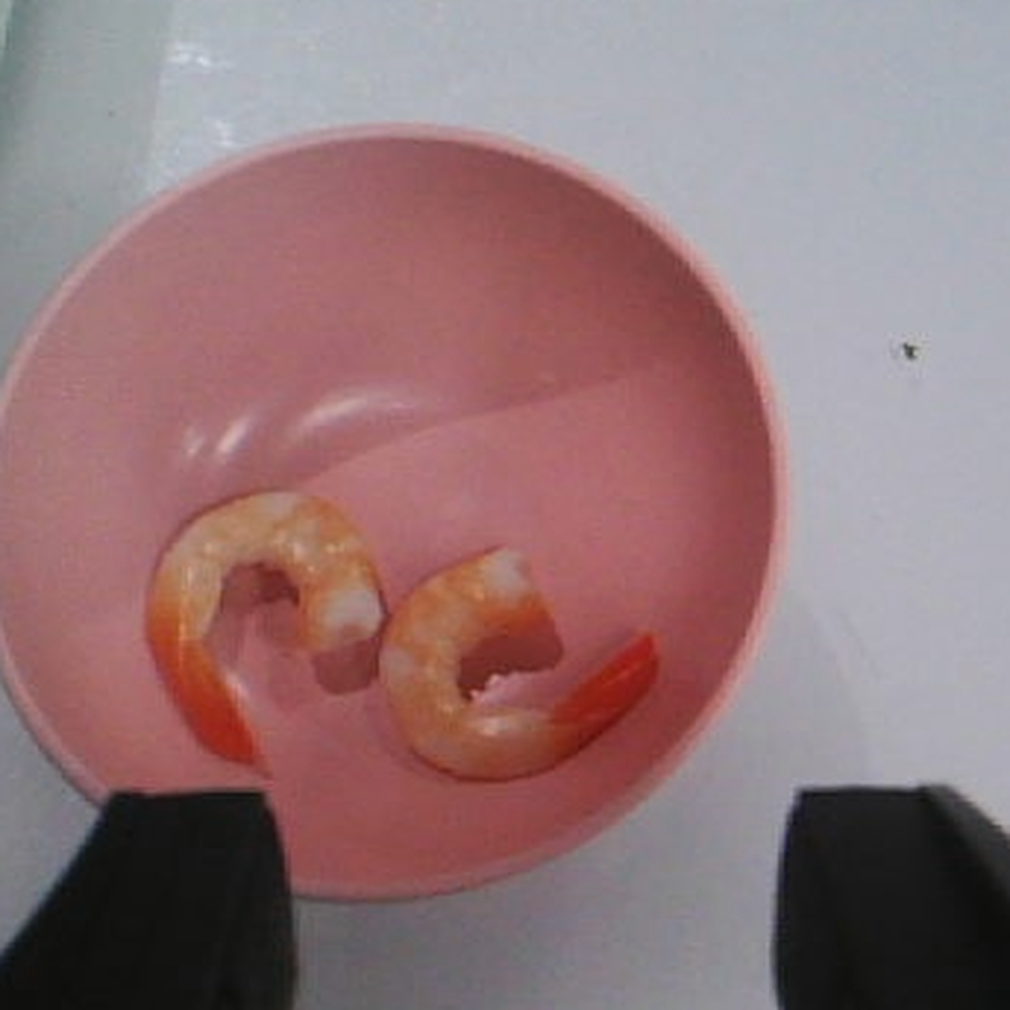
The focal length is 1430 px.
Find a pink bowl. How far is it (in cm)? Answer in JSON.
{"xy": [433, 330], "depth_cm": 28.4}
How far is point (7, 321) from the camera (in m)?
0.313
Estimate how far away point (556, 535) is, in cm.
27.8
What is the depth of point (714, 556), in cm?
24.6
